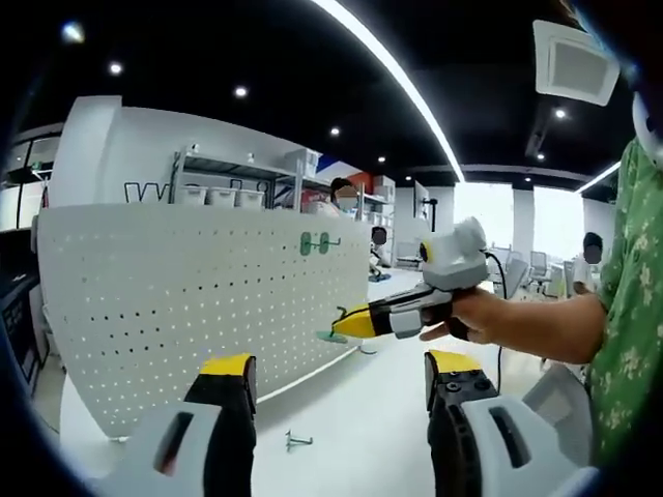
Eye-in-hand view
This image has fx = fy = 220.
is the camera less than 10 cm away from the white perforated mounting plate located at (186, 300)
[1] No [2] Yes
1
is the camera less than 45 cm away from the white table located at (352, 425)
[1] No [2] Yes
2
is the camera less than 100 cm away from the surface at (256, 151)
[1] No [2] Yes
1
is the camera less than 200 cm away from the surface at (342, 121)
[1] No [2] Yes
1
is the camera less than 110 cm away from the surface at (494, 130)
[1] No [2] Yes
1
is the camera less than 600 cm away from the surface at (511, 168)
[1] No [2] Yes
2
